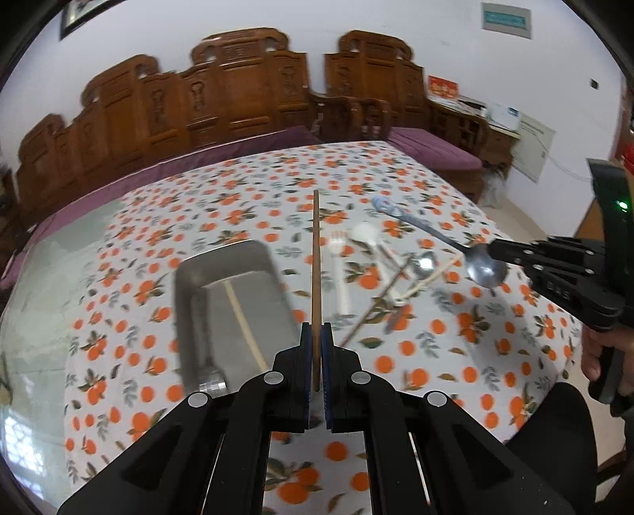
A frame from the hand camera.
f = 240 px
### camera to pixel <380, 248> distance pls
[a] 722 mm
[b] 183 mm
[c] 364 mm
[c]

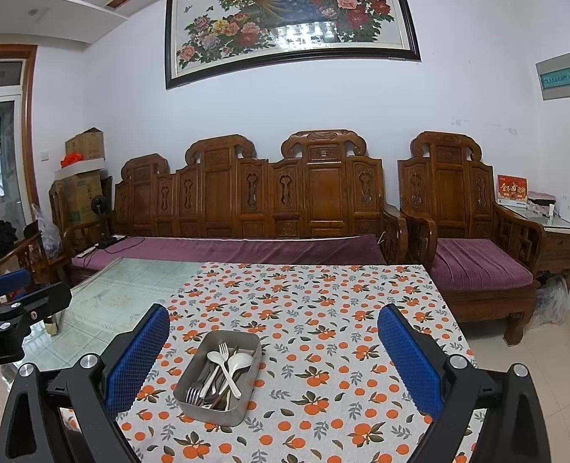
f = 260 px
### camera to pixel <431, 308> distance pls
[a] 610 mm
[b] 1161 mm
[a]

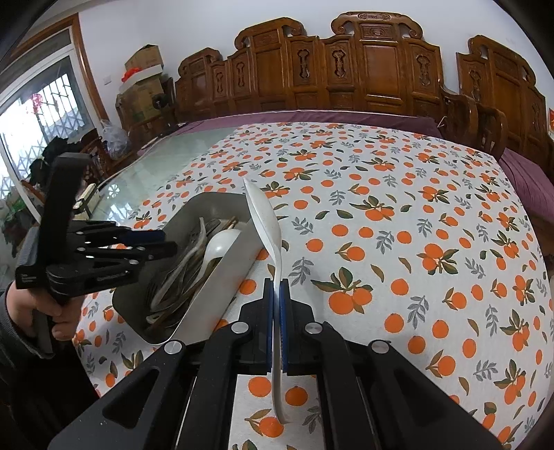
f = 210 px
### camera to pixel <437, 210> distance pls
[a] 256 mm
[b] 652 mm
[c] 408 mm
[a]

